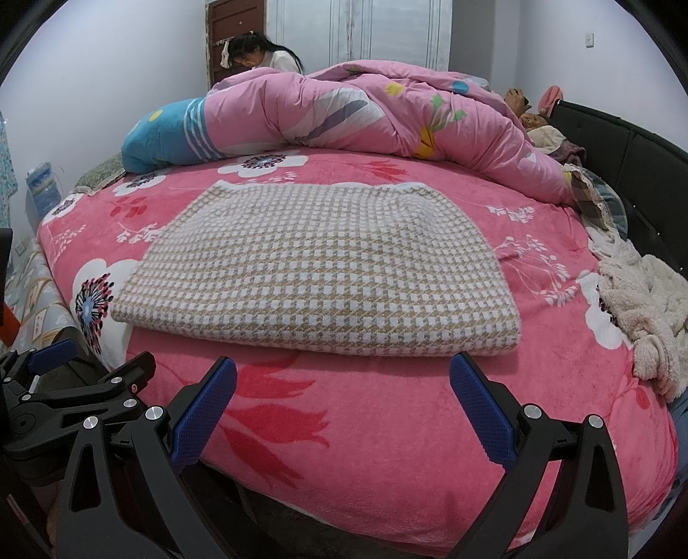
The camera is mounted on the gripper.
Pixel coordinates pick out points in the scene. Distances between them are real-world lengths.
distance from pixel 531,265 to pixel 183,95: 309.1 cm
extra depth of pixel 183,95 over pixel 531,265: 149.8 cm
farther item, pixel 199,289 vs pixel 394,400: pixel 199,289
